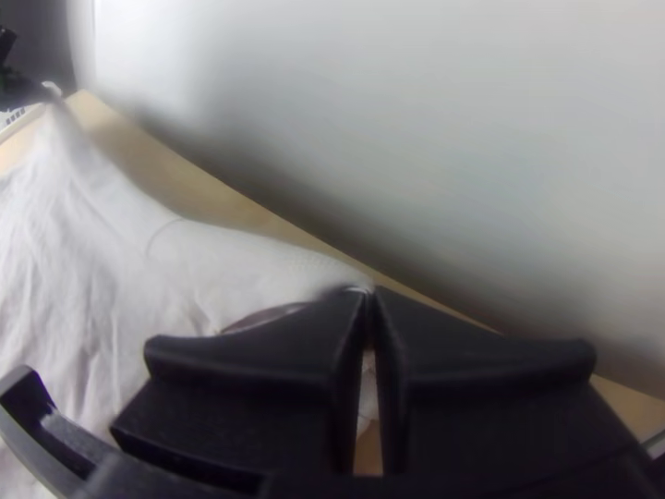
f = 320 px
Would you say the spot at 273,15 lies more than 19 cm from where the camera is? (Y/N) Y
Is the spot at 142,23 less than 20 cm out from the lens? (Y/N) N
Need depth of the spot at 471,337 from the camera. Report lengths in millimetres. 53 mm.
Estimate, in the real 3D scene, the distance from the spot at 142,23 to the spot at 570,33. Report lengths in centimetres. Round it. Straight line: 66 cm.
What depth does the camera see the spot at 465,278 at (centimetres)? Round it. Roughly 35 cm from the viewpoint.
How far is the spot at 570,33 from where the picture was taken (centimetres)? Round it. The camera is 14 cm from the spot at 570,33.
